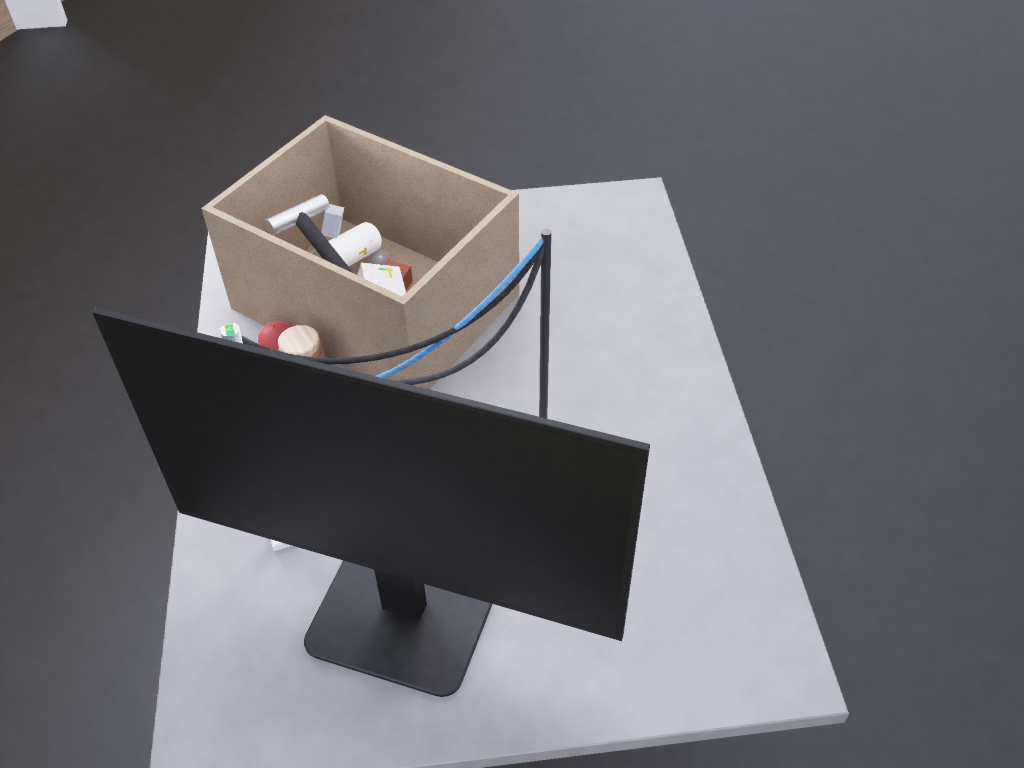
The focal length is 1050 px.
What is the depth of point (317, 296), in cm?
162.4
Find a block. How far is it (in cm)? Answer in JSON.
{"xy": [332, 221], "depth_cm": 175.2}
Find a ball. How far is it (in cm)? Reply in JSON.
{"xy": [379, 257], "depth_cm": 184.1}
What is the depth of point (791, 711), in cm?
132.2
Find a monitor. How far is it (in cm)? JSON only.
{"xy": [390, 495], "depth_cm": 117.7}
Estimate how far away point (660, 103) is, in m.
3.606
